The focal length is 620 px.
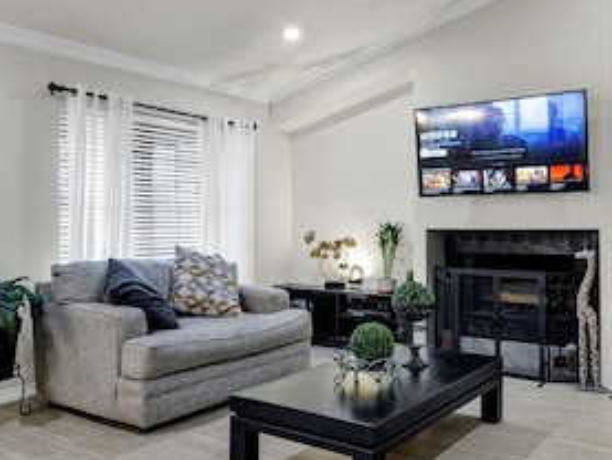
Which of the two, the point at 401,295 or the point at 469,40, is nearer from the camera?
the point at 401,295

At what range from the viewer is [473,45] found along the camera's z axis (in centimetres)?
501

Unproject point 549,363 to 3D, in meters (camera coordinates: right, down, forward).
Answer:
(1.79, 0.98, 4.65)

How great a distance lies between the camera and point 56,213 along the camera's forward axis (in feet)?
14.5

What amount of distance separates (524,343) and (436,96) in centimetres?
209

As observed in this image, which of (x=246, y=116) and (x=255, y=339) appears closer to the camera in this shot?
(x=255, y=339)

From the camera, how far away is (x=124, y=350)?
352 centimetres

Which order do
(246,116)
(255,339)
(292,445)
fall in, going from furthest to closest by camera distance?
(246,116) > (255,339) > (292,445)

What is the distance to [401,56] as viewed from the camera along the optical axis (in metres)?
5.43

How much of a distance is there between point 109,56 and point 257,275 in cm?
242

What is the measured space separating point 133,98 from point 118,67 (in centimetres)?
26

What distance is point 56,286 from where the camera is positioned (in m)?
4.01

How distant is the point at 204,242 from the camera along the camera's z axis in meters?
5.54

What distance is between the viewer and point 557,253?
474 centimetres

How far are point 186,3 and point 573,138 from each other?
283cm

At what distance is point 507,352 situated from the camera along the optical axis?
487 cm

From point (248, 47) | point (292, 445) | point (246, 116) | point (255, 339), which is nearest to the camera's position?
point (292, 445)

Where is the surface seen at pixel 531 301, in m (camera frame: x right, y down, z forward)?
(1.71, 0.54, 4.77)

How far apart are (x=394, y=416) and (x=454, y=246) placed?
294cm

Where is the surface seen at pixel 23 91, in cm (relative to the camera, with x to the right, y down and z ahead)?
(-194, -95, 423)

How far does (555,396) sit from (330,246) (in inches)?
97.4

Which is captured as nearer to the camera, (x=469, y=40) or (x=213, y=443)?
(x=213, y=443)

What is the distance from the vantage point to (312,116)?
6.18m
